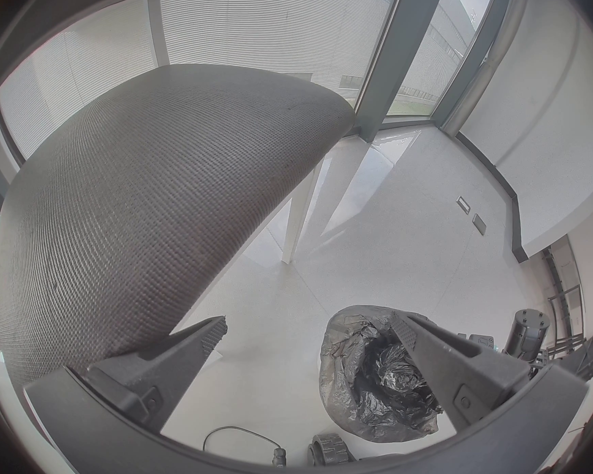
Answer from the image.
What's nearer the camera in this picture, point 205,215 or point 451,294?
Point 205,215.

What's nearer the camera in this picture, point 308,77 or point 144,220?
Point 144,220.

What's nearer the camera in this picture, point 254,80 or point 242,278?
Point 254,80.

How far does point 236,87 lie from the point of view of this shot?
~0.131 m.

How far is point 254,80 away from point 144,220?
~0.178 m.

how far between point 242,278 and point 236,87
~0.448 m.

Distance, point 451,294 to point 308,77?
~1.071 m.

